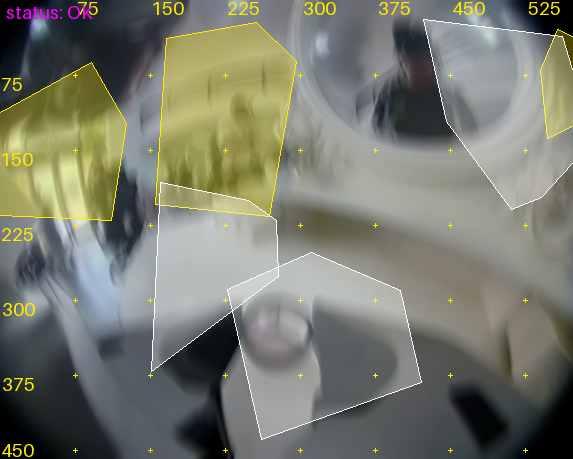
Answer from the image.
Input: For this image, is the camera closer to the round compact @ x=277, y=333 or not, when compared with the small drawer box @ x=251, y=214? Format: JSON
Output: {"estimate": true}
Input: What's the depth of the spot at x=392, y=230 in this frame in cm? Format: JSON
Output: {"estimate_cm": 22.2}
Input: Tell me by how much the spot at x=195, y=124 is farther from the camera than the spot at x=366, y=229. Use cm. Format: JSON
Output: {"estimate_cm": 235.1}
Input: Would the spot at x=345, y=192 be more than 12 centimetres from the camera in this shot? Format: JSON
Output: {"estimate": true}
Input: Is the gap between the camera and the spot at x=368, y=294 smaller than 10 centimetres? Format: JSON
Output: {"estimate": false}
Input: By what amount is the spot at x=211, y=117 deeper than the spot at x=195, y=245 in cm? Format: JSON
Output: {"estimate_cm": 225.9}
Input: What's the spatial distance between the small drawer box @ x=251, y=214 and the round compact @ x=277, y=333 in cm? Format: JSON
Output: {"estimate_cm": 18.8}
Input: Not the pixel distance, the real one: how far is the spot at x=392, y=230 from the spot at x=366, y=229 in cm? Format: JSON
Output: {"estimate_cm": 4.8}
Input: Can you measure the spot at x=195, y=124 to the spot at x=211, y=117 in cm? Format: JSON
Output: {"estimate_cm": 49.5}
